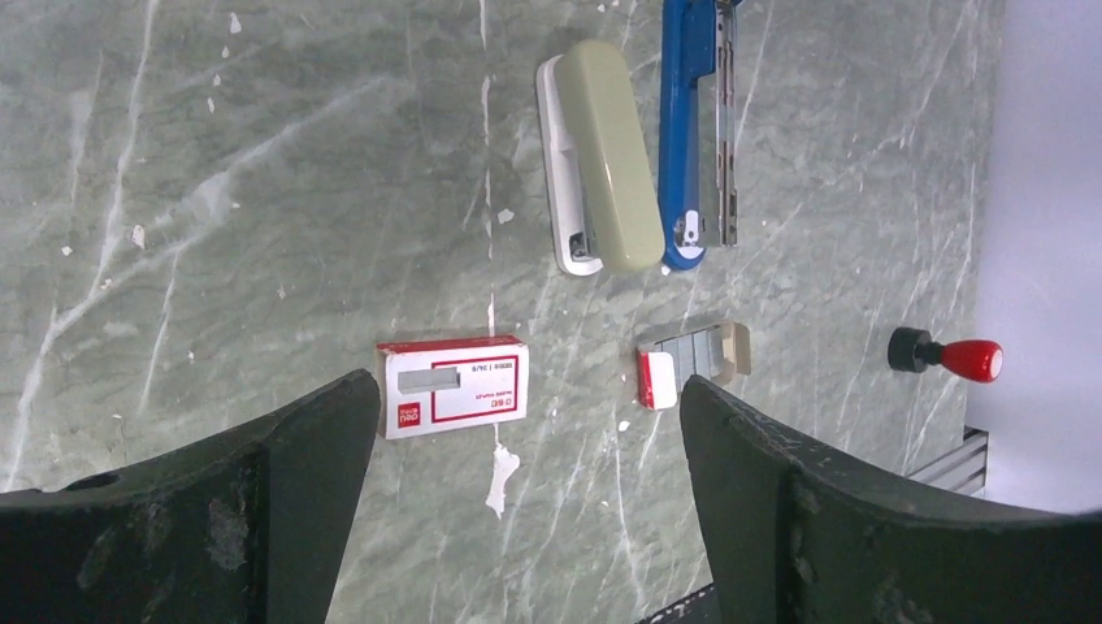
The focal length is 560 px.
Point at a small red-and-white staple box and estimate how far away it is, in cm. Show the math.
Pixel: (456, 380)
Endpoints: (451, 340), (456, 428)
Apparent size = sqrt((456 - 451)^2 + (428 - 340)^2) = 88 px
Real size ≈ 3.9 cm
Distance from the camera = focal length * real size / apparent size = 560 * 3.9 / 88 = 24.8 cm
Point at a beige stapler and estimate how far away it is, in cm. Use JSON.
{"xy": [602, 156], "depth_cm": 24.3}
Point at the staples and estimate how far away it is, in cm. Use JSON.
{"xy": [688, 346], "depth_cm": 34.4}
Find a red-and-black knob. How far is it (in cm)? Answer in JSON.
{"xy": [949, 355], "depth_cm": 47.1}
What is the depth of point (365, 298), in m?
0.237
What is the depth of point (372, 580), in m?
0.252
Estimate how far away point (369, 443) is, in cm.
14.2
